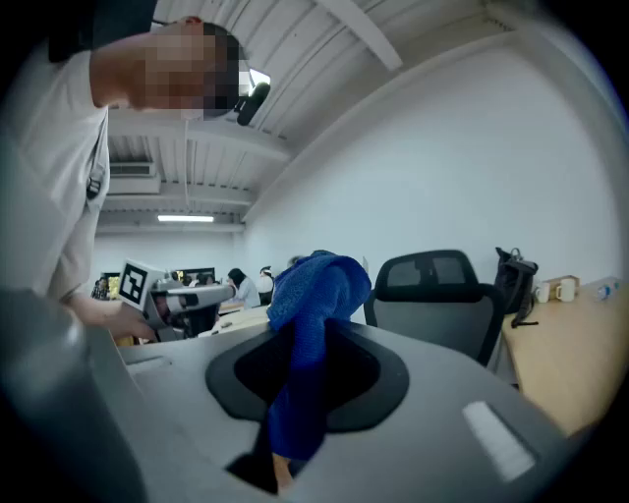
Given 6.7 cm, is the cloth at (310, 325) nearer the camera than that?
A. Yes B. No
B.
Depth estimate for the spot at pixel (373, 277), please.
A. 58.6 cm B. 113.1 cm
B.
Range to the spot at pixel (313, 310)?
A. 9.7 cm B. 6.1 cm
A.
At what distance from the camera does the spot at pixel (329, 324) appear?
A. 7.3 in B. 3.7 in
B.
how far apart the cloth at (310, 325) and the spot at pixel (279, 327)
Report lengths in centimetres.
2.1 cm
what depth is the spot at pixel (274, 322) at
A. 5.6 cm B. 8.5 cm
B.
